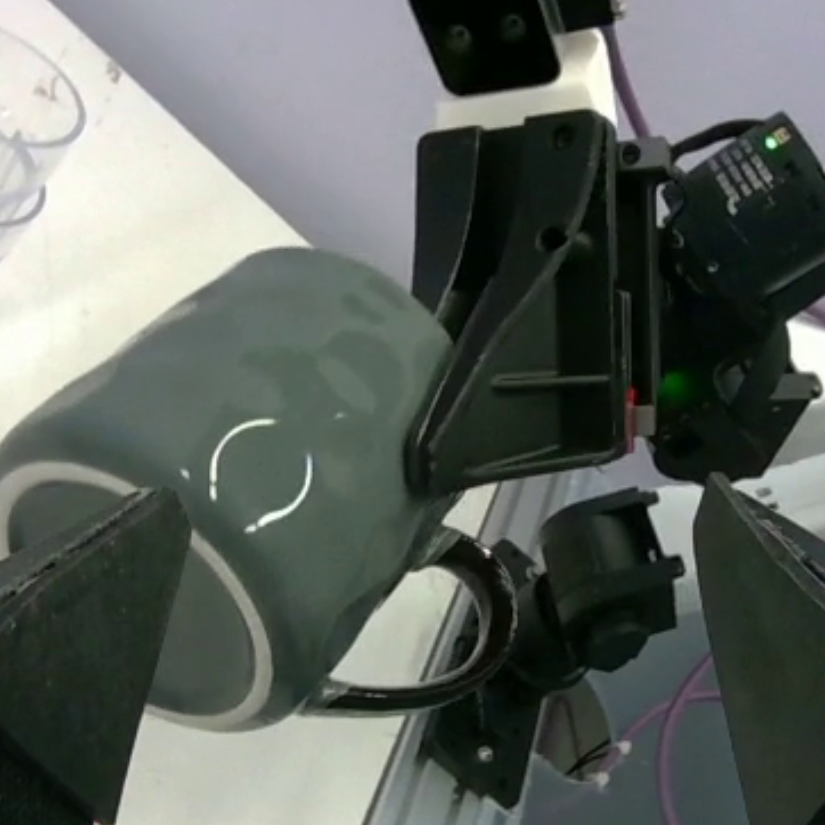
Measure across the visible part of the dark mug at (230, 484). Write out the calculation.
Actual size ~ 9.2 cm
Endpoints: (184, 302), (288, 713)
Size in pixels = sqrt((288 - 184)**2 + (713 - 302)**2) = 424 px
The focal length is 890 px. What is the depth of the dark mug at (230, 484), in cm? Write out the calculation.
Depth = focal length * actual size / size in pixels = 890 * 9.2 / 424 = 19.3 cm
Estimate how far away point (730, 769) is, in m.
0.689
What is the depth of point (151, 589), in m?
0.135
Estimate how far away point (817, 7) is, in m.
0.639
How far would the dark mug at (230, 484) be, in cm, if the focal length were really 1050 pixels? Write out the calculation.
Depth = focal length * actual size / size in pixels = 1050 * 9.2 / 424 = 22.8 cm
